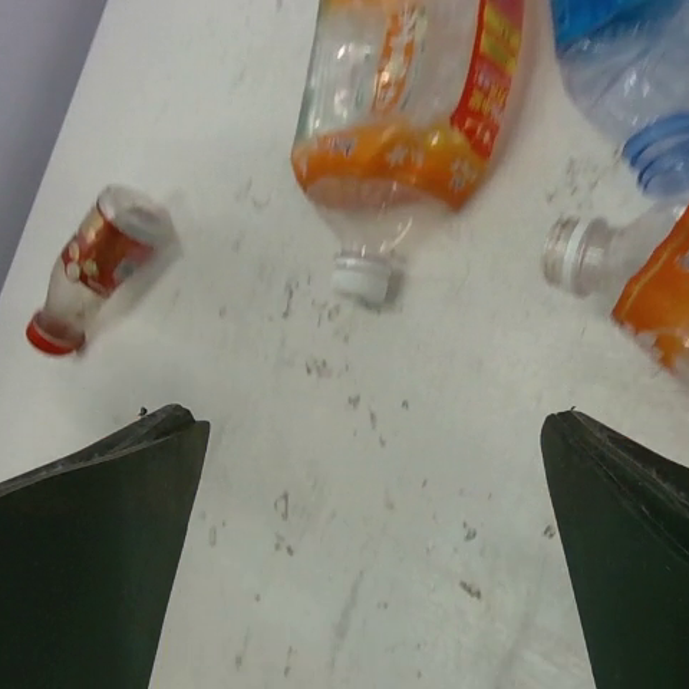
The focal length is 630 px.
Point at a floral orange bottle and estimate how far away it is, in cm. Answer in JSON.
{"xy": [412, 65], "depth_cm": 30.8}
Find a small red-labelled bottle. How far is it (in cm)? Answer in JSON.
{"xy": [124, 233], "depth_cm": 44.1}
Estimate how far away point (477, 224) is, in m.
0.32
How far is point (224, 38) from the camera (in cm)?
50.2
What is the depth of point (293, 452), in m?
0.35
